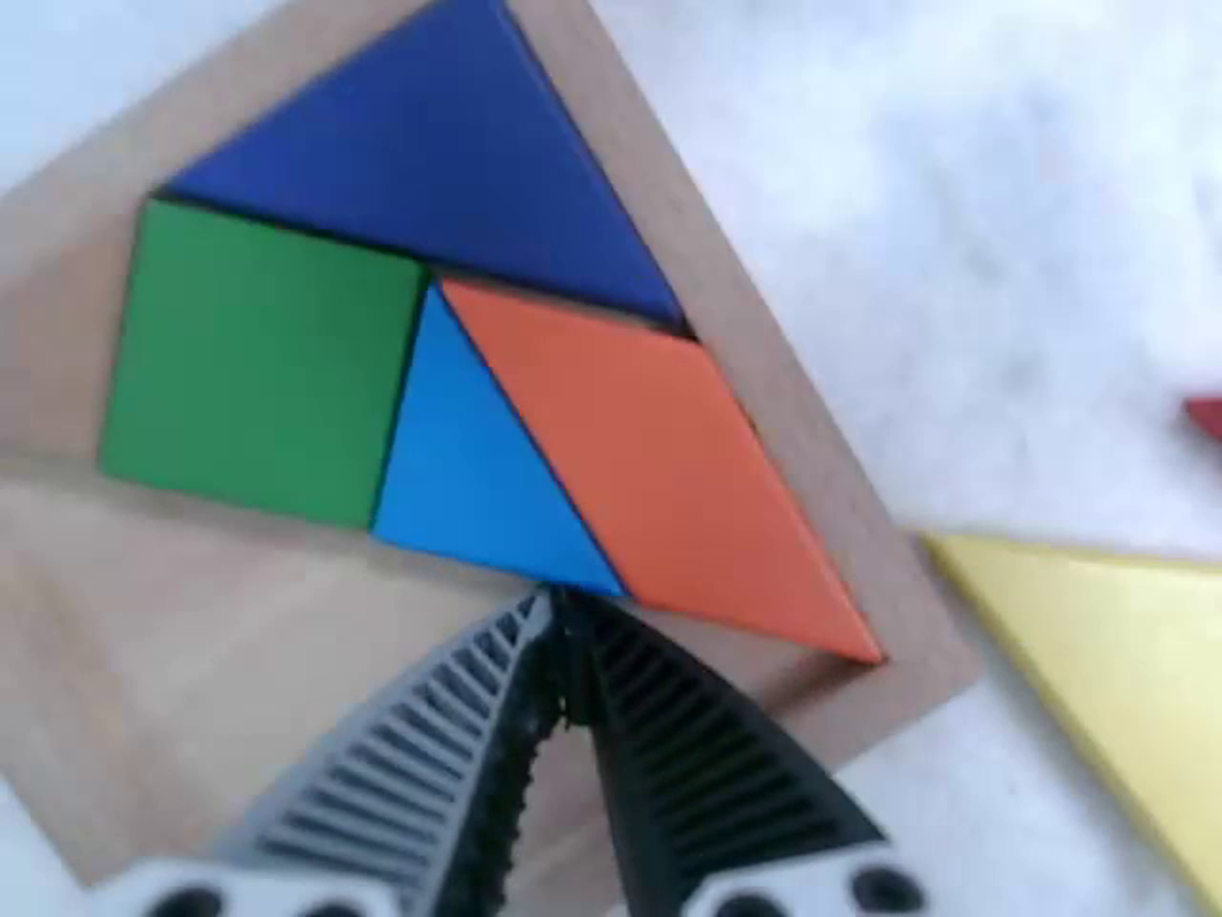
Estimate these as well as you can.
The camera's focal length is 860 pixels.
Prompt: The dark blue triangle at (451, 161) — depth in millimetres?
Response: Estimated at 110mm.

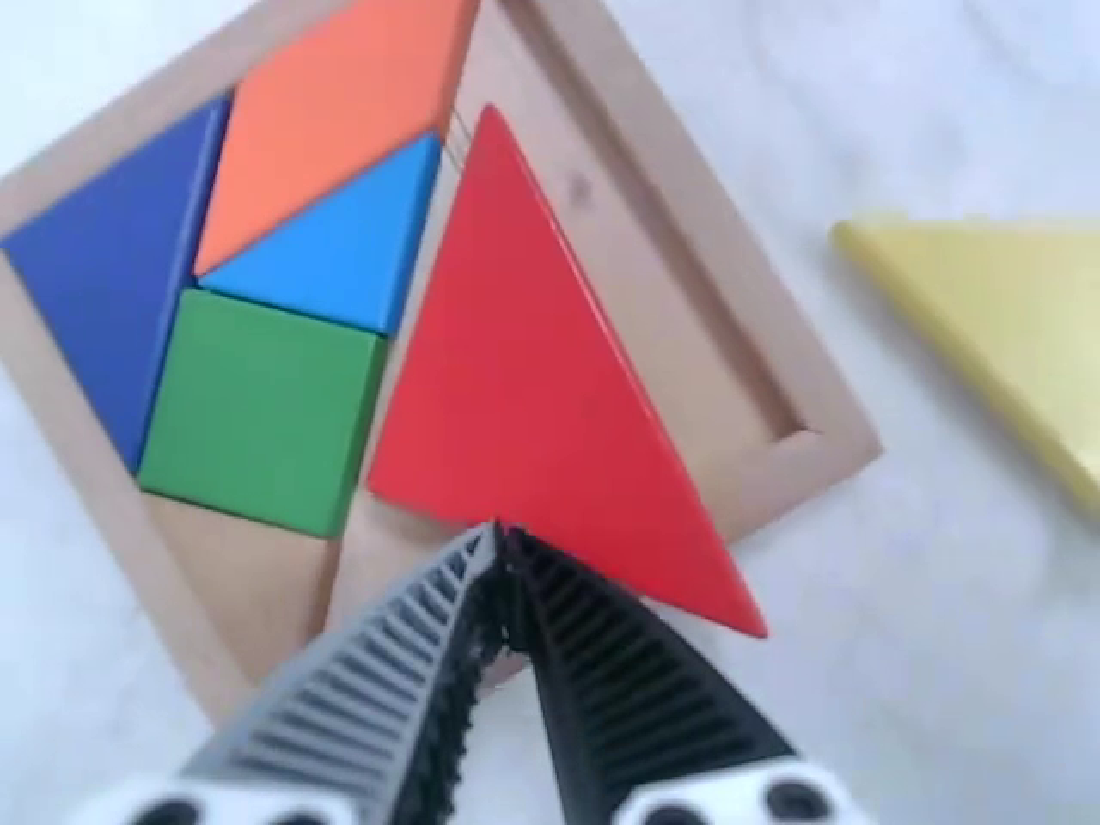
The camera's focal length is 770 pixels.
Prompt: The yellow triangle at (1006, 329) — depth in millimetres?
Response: Estimated at 126mm.

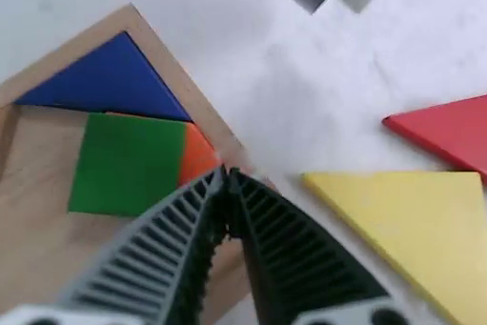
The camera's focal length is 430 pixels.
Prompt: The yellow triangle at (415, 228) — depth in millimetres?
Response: Estimated at 160mm.

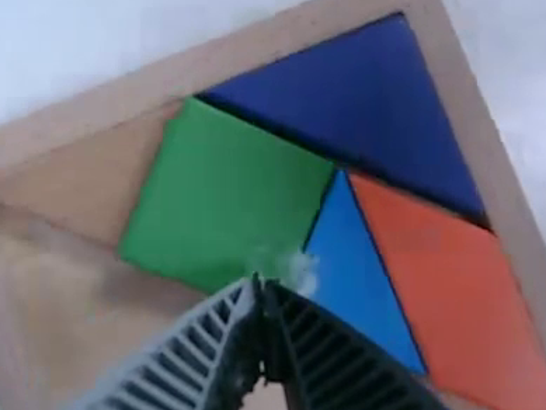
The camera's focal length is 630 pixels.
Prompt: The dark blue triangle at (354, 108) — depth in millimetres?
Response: Estimated at 140mm.

